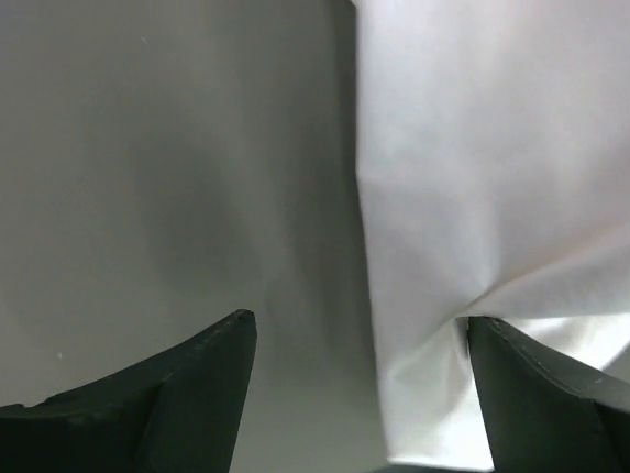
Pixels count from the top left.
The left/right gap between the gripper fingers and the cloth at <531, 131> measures 6 centimetres right.
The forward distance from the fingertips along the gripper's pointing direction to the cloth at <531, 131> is 4 centimetres.
